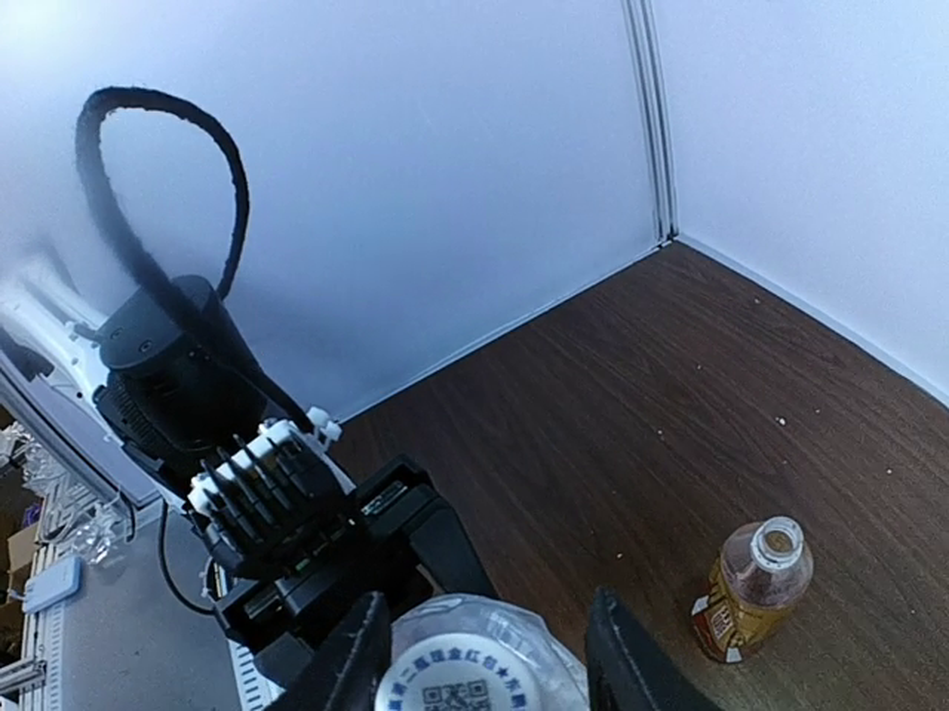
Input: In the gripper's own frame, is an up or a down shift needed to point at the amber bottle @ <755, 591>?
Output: down
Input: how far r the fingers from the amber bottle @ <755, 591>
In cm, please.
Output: approx. 24 centimeters
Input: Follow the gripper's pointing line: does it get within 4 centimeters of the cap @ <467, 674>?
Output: yes
